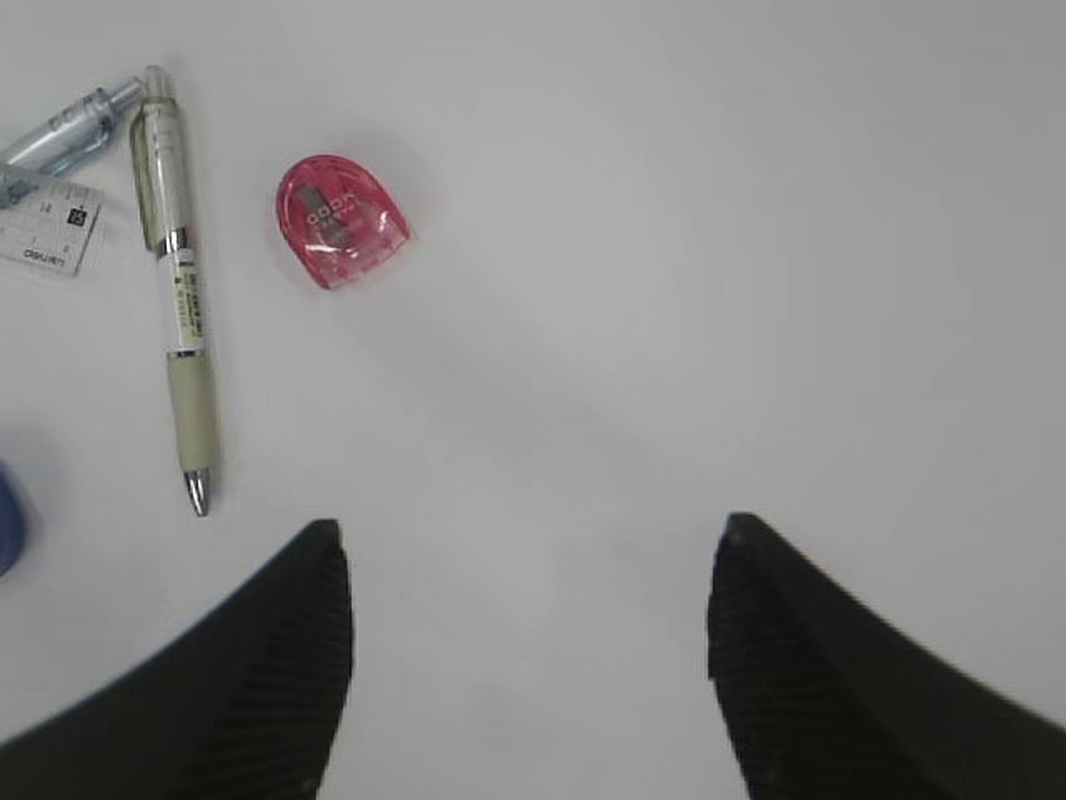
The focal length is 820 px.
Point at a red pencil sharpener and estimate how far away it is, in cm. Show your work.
Pixel: (342, 224)
Edge pixels: (298, 163), (374, 268)
Apparent span = √((374 − 298)² + (268 − 163)²) = 130 px
Real span ≈ 4.2 cm
Depth = focal length × real span ÷ apparent span = 820 × 4.2 ÷ 130 = 26.5 cm
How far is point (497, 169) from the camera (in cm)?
29.6
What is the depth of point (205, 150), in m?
0.28
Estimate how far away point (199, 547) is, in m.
0.28
